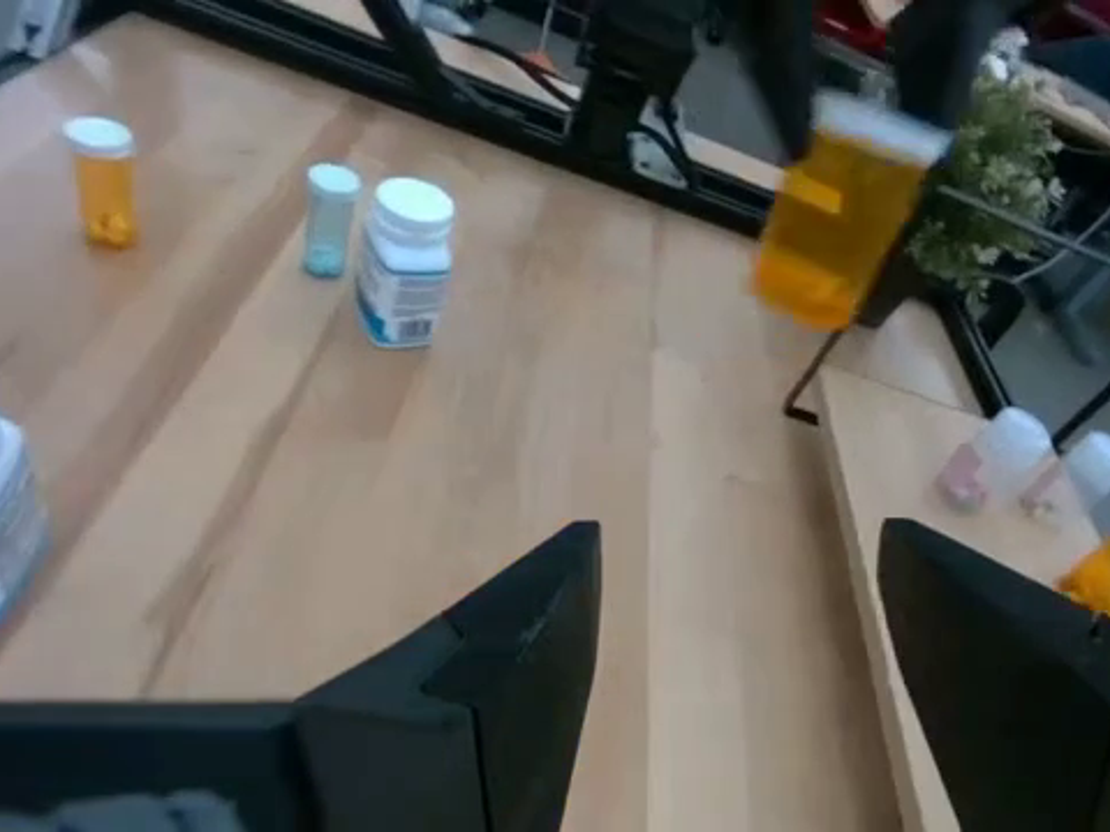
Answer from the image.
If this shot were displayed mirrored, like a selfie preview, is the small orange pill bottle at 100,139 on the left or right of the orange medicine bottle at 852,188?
right
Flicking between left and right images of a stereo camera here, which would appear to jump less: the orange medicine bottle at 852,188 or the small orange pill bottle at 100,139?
the small orange pill bottle
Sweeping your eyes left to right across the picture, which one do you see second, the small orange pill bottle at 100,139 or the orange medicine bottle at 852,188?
the orange medicine bottle
